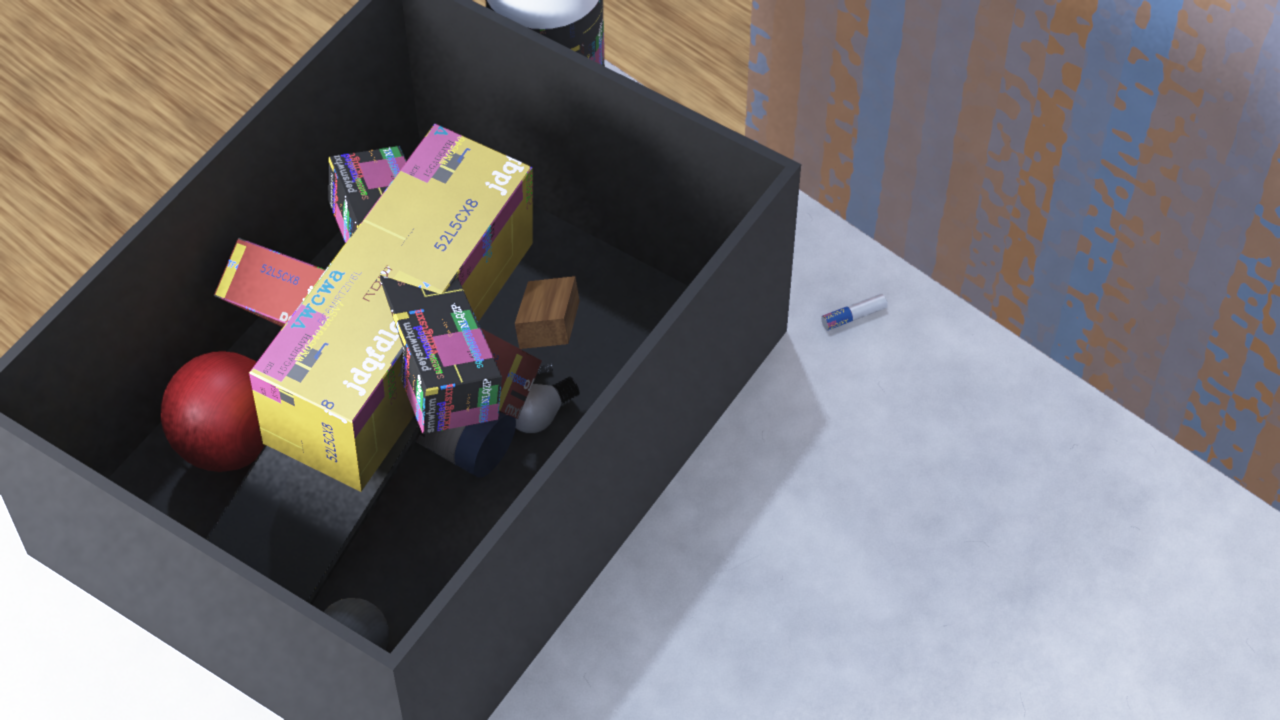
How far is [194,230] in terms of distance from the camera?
4.513 ft

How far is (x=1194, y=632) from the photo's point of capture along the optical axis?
1365 mm

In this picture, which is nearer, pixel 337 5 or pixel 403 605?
pixel 403 605

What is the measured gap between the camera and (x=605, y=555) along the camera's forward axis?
1381 mm

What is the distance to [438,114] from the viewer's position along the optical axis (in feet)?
5.042

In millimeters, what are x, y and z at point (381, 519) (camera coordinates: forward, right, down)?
(1408, -159, 98)

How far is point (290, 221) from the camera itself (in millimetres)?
1472

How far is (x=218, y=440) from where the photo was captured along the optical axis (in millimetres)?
1352

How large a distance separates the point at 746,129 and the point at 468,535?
737 mm

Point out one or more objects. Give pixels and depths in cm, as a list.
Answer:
- bulb (545, 404): 142.4 cm
- block (547, 312): 135.5 cm

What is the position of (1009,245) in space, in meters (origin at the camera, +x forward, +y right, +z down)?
(1.872, 0.303, -0.094)

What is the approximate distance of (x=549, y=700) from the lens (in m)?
1.341

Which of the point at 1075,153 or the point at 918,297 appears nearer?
the point at 918,297

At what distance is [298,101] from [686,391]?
0.301 m

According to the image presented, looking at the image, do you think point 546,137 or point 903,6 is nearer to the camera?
point 546,137

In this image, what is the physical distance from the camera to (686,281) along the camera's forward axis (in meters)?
1.507

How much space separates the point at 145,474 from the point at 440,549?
0.195 meters

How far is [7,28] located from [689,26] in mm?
822
